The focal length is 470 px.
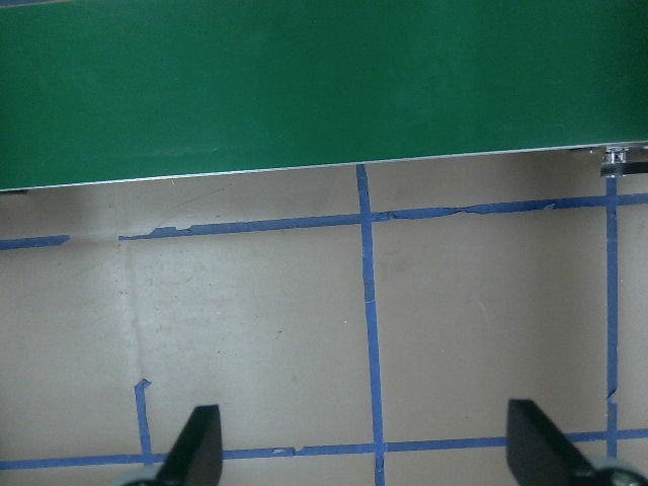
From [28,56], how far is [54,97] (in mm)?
40

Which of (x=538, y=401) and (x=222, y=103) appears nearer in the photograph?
(x=222, y=103)

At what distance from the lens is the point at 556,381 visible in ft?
1.56

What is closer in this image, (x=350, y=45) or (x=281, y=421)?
(x=350, y=45)

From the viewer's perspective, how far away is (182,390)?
0.49 metres

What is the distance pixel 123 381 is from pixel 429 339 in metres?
0.32

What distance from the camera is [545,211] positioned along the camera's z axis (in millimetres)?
459

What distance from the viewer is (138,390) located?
49.4 centimetres

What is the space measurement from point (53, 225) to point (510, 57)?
1.509 feet

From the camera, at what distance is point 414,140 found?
0.39 m

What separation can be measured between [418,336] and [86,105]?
0.37 metres

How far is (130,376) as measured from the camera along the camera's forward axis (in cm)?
49.2

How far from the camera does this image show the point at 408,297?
18.61 inches

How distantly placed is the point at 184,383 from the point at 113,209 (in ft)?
0.64

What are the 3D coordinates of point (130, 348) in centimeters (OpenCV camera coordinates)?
(-20.7, 11.1, 48.9)

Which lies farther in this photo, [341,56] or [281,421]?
[281,421]

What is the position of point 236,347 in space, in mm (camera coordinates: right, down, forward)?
(-95, 109, 485)

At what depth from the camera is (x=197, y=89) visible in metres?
0.39

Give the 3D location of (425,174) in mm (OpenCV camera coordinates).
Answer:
(96, -66, 459)

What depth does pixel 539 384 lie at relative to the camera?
0.48 meters

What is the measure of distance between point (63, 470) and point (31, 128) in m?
0.36
